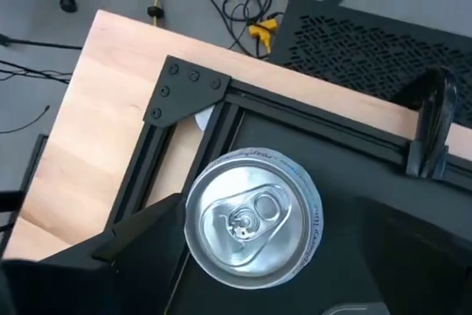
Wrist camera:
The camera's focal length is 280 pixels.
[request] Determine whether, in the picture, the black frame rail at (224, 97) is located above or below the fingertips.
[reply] above
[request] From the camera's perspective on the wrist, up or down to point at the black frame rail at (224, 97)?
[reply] up
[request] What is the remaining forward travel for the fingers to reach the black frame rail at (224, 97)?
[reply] roughly 5.5 inches
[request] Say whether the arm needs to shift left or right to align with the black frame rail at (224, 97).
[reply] left
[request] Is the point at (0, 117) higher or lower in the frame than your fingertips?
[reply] higher
